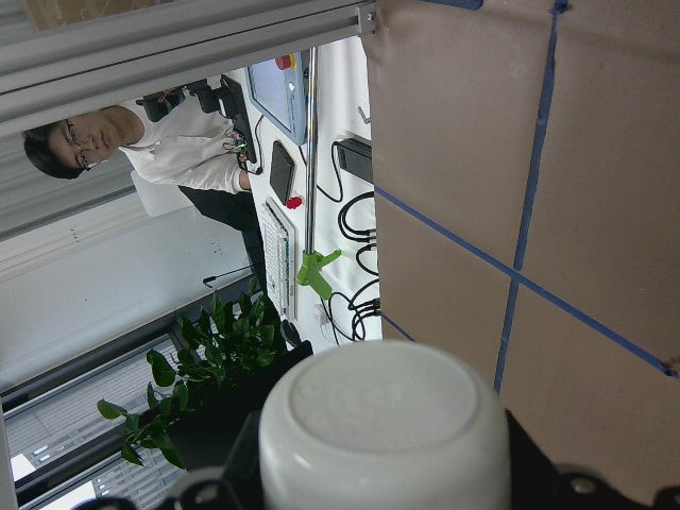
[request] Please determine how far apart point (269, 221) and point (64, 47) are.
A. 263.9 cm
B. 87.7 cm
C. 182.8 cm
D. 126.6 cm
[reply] B
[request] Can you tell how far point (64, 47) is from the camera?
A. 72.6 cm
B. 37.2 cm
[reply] B
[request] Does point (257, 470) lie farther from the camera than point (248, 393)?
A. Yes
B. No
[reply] B
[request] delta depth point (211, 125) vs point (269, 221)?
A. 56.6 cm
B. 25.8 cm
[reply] B
